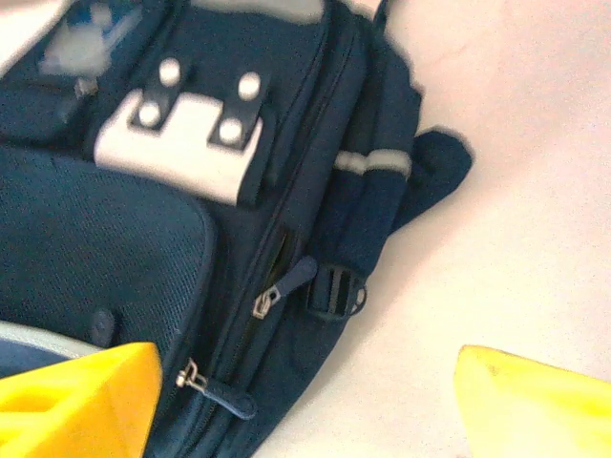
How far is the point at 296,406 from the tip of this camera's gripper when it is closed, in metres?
0.20

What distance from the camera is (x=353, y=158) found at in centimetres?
26.0

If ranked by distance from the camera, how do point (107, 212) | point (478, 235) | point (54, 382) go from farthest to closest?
1. point (478, 235)
2. point (107, 212)
3. point (54, 382)

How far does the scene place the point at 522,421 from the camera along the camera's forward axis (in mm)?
67

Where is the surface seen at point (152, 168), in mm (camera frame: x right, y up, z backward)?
(-94, 38, -233)

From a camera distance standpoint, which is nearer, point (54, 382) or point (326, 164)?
point (54, 382)

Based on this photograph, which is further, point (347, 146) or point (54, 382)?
point (347, 146)

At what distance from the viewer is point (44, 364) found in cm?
19.1

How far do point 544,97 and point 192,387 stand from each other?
32.9cm

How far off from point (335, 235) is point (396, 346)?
9.5 cm

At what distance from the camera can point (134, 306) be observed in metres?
0.19

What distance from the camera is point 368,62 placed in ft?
0.90

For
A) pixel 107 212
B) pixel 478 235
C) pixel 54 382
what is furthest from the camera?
pixel 478 235

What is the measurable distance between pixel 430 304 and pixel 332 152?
0.13m

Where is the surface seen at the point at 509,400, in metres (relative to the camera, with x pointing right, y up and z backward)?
(0.040, -0.033, -0.072)

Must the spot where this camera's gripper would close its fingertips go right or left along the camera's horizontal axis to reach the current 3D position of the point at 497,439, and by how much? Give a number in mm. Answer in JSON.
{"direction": "right", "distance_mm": 38}

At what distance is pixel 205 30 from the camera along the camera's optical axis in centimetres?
28.7

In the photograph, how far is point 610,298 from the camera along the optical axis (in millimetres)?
244

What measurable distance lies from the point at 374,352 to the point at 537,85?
0.25 metres

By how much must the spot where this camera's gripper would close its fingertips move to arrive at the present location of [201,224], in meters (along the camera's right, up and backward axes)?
(-0.055, 0.036, -0.105)

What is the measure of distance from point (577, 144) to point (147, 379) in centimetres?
32.5

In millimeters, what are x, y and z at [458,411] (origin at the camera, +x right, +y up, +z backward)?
(102, -120, -245)

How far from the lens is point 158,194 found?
21.2 cm

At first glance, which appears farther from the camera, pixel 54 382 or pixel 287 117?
pixel 287 117

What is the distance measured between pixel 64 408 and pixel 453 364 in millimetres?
247

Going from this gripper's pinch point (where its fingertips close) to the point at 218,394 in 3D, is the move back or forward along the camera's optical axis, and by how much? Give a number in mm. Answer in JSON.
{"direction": "forward", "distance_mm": 100}

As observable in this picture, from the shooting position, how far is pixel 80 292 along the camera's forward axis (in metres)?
0.20
